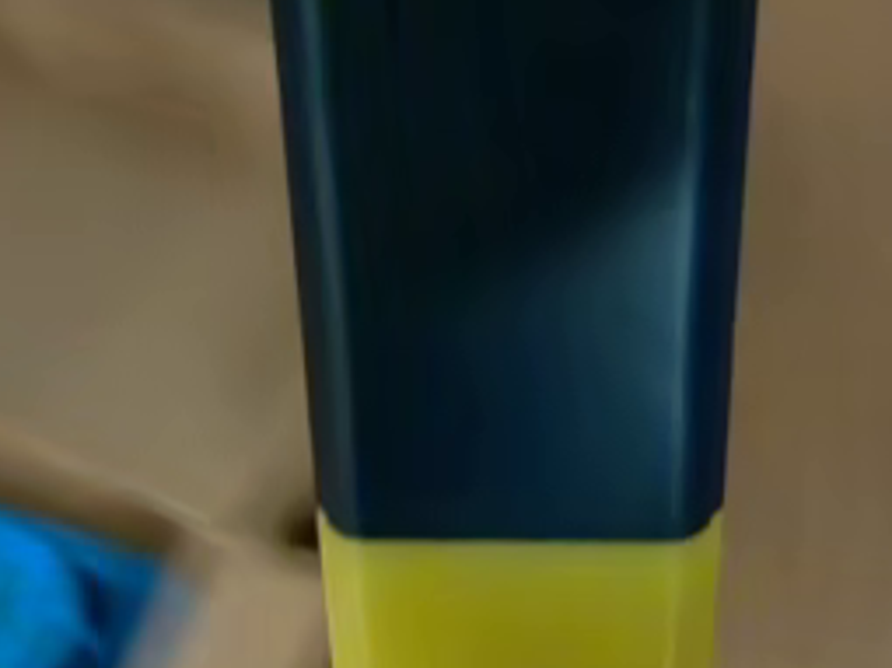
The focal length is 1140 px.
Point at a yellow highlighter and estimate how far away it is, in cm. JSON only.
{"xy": [512, 29], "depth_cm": 5.6}
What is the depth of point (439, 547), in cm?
6.7
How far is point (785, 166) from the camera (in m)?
0.37
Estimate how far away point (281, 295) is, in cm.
31.6
